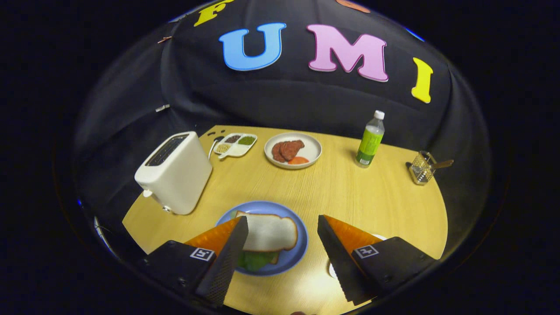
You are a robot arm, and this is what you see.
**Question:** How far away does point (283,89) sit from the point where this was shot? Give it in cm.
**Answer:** Its depth is about 56.1 centimeters.

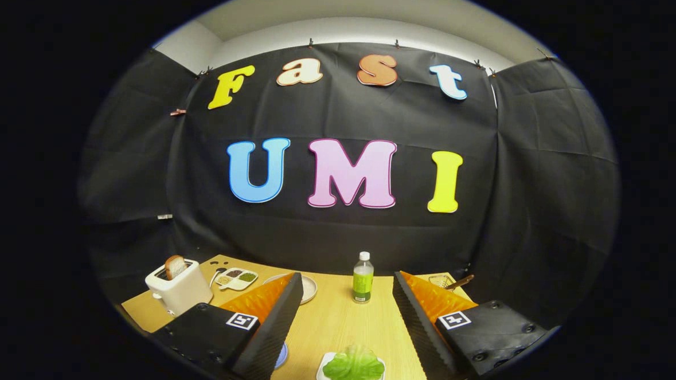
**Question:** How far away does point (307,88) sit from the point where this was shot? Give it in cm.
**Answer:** Its depth is about 76.6 centimeters.

